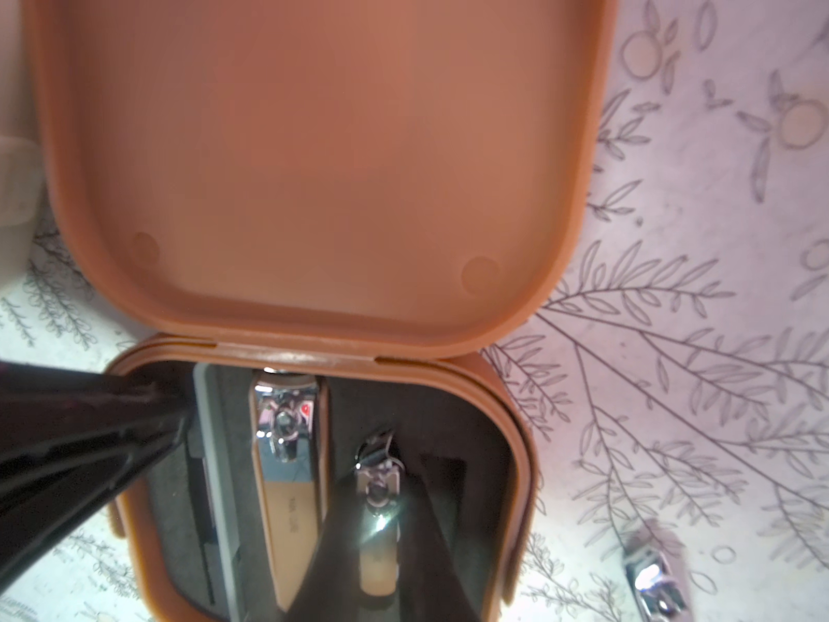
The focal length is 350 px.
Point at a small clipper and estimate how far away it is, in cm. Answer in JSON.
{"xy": [288, 396], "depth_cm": 8.3}
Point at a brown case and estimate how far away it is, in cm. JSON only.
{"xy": [319, 169], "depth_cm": 7.7}
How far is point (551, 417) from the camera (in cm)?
9.5
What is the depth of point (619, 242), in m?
0.079
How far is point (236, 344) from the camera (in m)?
0.078
